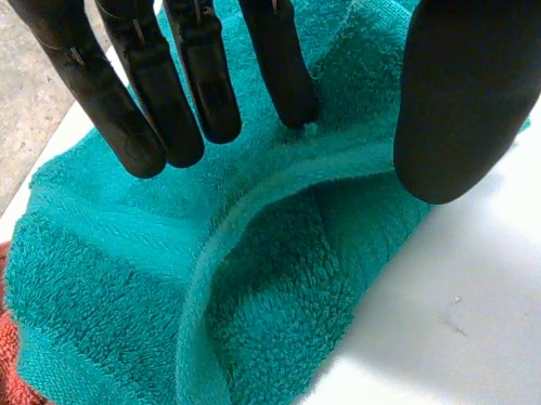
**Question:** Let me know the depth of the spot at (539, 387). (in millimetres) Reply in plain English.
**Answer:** In this image, the depth of the spot at (539, 387) is roughly 100 millimetres.

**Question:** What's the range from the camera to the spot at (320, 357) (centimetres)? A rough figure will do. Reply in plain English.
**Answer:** From the lens, the spot at (320, 357) is about 13 centimetres away.

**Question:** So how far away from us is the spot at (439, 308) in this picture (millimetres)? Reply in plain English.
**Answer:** From the lens, the spot at (439, 308) is about 123 millimetres away.

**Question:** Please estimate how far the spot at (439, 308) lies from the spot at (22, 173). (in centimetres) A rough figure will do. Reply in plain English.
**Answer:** A straight line from the spot at (439, 308) to the spot at (22, 173) would be 52 centimetres long.

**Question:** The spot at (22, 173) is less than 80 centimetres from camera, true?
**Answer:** yes

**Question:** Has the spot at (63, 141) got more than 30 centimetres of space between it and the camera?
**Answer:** yes

